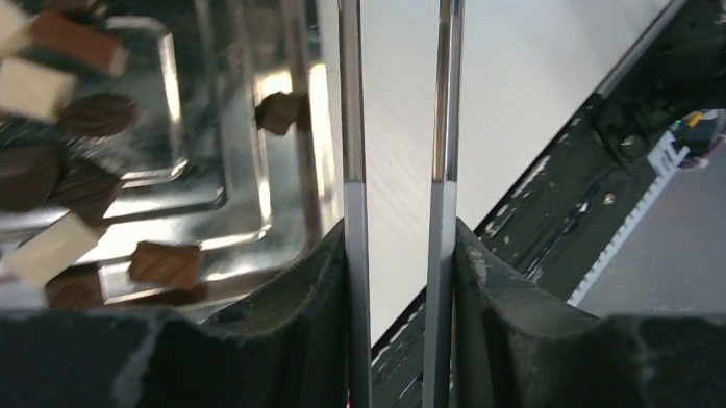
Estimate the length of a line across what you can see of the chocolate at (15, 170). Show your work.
Actual size ~ 3.0 cm
Opposite edges: (15, 148), (15, 211)
Size in pixels = 211 - 148 = 63 px
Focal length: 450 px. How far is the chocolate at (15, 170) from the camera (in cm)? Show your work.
Depth = focal length * actual size / size in pixels = 450 * 3.0 / 63 = 21.4 cm
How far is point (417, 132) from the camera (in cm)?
32.2
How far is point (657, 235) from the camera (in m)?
0.443
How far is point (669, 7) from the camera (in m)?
0.421
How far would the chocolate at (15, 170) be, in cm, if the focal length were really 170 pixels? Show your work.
Depth = focal length * actual size / size in pixels = 170 * 3.0 / 63 = 8.1 cm
